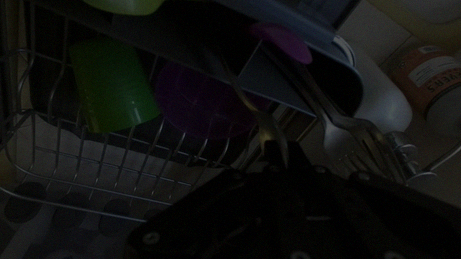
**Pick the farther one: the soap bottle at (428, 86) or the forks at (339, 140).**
I think the soap bottle.

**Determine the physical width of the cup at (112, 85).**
It measures about 6.6 cm.

